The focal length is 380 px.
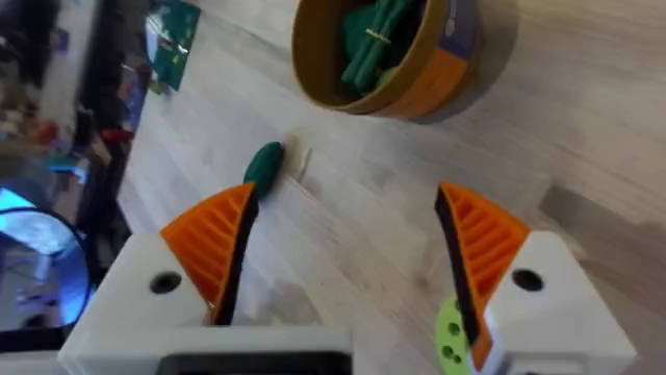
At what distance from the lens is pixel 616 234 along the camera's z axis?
242 mm

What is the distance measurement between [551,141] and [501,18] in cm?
11.1

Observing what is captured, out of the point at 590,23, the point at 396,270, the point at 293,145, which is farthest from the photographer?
the point at 293,145

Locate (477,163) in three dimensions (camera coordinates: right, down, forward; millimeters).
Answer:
(114, -16, 312)

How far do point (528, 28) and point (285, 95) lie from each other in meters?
0.313

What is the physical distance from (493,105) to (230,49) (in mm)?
491

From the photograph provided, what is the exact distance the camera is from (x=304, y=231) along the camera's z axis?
46.3 cm

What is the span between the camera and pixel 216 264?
12.6cm

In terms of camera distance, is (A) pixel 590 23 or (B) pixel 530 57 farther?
(B) pixel 530 57

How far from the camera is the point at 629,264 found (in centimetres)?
23.7

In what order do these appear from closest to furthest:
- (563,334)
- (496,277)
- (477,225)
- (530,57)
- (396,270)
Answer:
1. (563,334)
2. (496,277)
3. (477,225)
4. (530,57)
5. (396,270)

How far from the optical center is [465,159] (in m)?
0.319

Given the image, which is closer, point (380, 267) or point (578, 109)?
point (578, 109)

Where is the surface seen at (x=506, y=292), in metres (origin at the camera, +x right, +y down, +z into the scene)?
(0.049, 0.032, 0.111)

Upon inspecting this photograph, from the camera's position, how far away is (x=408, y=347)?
34.3cm

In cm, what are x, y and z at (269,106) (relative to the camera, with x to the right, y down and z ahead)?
(-9.8, -10.8, 54.6)

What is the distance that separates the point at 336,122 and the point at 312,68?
107mm

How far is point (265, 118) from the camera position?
1.803ft

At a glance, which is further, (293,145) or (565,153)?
(293,145)

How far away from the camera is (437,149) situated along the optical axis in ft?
1.115

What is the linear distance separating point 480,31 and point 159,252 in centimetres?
30.0

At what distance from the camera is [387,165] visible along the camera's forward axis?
14.91 inches

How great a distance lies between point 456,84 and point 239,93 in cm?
40.1
